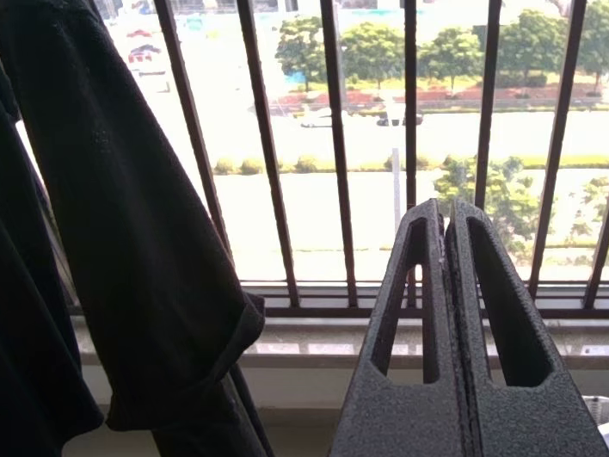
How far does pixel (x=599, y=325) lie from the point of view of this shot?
3.8 ft
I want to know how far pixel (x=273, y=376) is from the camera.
4.2 ft
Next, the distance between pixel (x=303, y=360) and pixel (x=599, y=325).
2.2 ft
